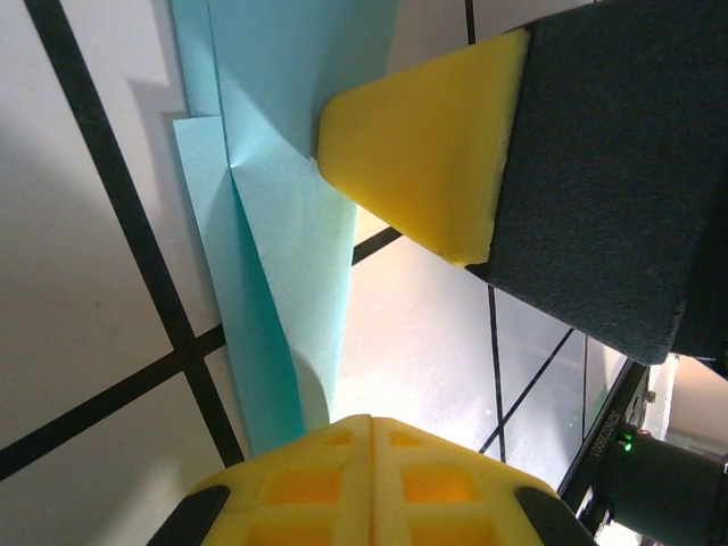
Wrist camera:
The camera depth at the spot at pixel (333, 74) is 88 mm.
The spot at pixel (134, 287) lies at roughly 67 mm from the camera.
The spot at pixel (190, 387) is at a depth of 77 mm.
Measured from the camera, the spot at pixel (67, 512) is 65 mm away.
Straight-line distance, the spot at pixel (134, 287) to the spot at pixel (71, 329): 10 mm.
The estimated depth of the spot at pixel (71, 329) from the camera is 62 mm.
